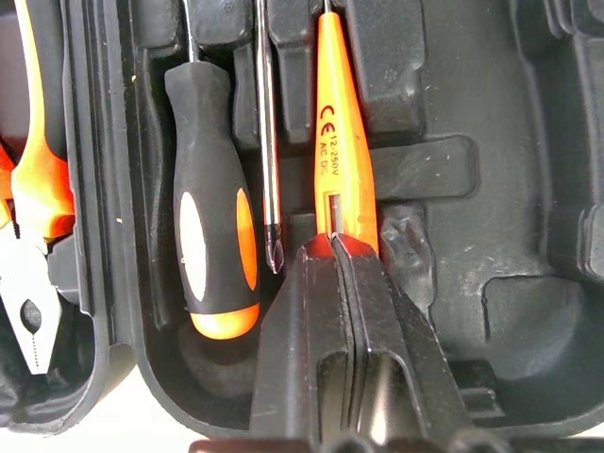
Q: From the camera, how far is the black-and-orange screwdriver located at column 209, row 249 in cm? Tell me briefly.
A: Roughly 10.7 centimetres.
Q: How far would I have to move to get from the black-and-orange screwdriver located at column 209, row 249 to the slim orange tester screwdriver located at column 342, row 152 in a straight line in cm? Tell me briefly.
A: Straight line: 4.6 centimetres.
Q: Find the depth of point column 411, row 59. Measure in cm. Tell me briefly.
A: About 9.8 centimetres.
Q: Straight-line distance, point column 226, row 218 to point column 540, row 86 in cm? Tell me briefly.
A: Close to 10.0 centimetres.
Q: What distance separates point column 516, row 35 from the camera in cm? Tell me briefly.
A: Looks like 11.1 centimetres.
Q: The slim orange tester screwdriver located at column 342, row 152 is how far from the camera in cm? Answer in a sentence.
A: The depth is 10.2 centimetres.
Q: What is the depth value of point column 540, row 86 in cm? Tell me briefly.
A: Around 10.8 centimetres.
